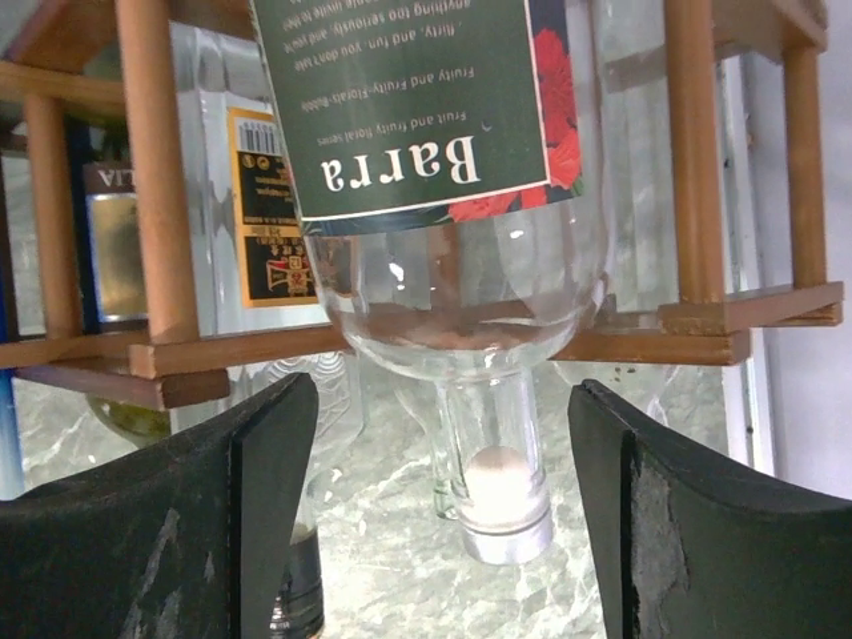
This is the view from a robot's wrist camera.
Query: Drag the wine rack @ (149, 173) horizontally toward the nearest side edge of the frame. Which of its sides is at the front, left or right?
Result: left
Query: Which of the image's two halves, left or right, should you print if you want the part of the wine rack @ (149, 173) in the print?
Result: left
